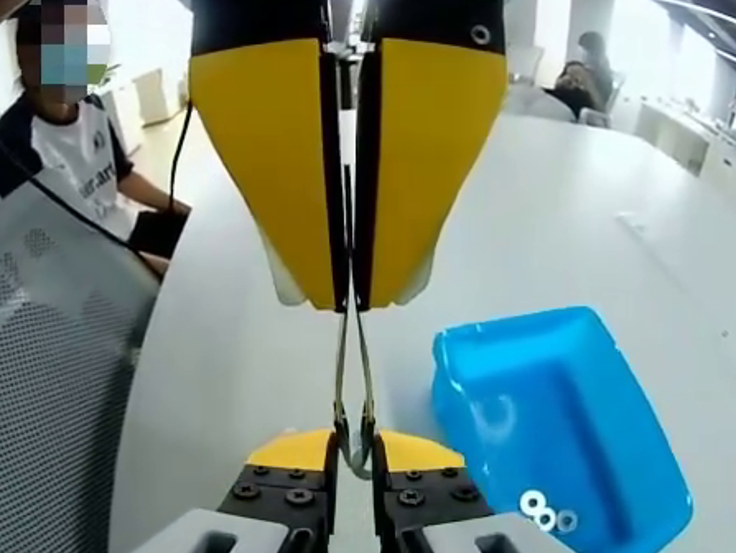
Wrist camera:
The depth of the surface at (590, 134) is 0.718 metres.
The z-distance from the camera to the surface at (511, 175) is 0.471 metres.
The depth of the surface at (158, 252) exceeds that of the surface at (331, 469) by 0.649 metres.
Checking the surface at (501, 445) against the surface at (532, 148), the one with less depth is the surface at (501, 445).
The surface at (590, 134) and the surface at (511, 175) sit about 0.496 metres from each other.
